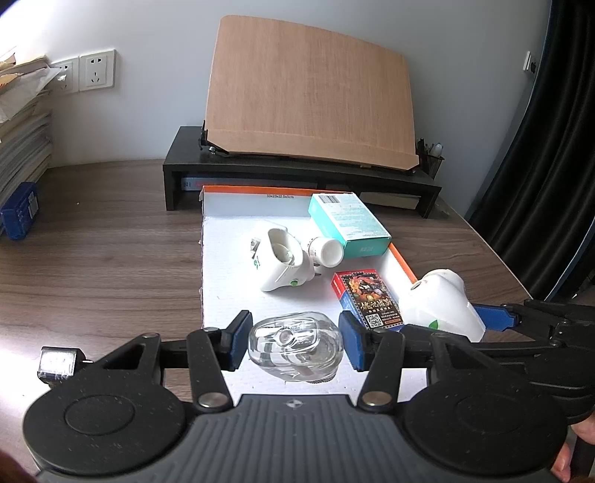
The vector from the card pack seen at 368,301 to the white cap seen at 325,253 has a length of 71mm.
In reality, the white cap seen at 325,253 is 41mm wide.
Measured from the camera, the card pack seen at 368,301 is 292mm away.
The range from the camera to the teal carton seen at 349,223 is 333mm.
